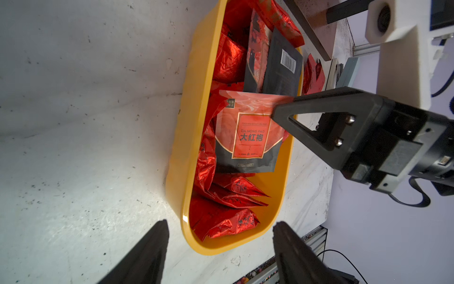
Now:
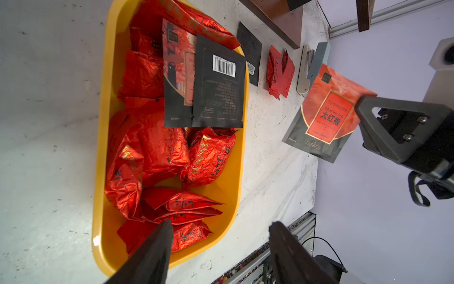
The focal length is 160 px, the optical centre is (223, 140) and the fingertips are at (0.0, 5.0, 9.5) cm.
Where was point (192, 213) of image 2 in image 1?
[247, 200]
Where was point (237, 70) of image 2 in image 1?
[296, 67]
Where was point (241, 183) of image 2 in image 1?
[287, 178]
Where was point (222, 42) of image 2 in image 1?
[290, 39]
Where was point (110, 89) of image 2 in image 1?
[213, 62]
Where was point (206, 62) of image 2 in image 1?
[277, 55]
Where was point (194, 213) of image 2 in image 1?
[248, 200]
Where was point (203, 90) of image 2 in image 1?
[271, 80]
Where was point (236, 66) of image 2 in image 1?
[296, 63]
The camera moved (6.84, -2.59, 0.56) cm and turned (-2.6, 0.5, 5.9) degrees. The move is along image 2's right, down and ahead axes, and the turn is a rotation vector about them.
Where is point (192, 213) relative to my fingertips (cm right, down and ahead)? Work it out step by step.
Same point in image 1: (247, 200)
Lens distortion: small
With the camera's turn undone = (247, 200) rotated by (2.6, -0.5, -5.9) degrees = (251, 189)
Shift in x = 251 − 192 = 59 px
Pixels from centre = 251 − 223 = 28 px
Depth = (focal length × move right − pixels from centre × move ahead) ÷ shift = (160 × 6.84 − 28 × 0.56) ÷ 59 = (1094.4 − 15.68) ÷ 59 = 1078.72 ÷ 59 = 18.3 cm
Right of the camera ≈ -3.5 cm
Down from the camera ≈ 7.9 cm
Offset = (right, down, depth) − fingertips = (-3.5, 7.9, 18.3) − (0.0, 5.0, 9.5) = (-3.5, 2.9, 8.8) cm
Between the fingers? no
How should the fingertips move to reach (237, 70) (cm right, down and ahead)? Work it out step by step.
Same point in image 1: (296, 67)
Lens distortion: small
With the camera's turn undone = (296, 67) rotated by (2.6, -0.5, -5.9) degrees = (288, 51)
Shift in x = 288 − 237 = 51 px
Pixels from centre = 288 − 223 = 65 px
Depth = (focal length × move right − pixels from centre × move ahead) ÷ shift = (160 × 6.84 − 65 × 0.56) ÷ 51 = (1094.4 − 36.4) ÷ 51 = 1058 ÷ 51 = 20.7 cm
Right of the camera ≈ 1.9 cm
Down from the camera ≈ -8.4 cm
Offset = (right, down, depth) − fingertips = (1.9, -8.4, 20.7) − (0.0, 5.0, 9.5) = (1.9, -13.4, 11.2) cm
Between the fingers? no
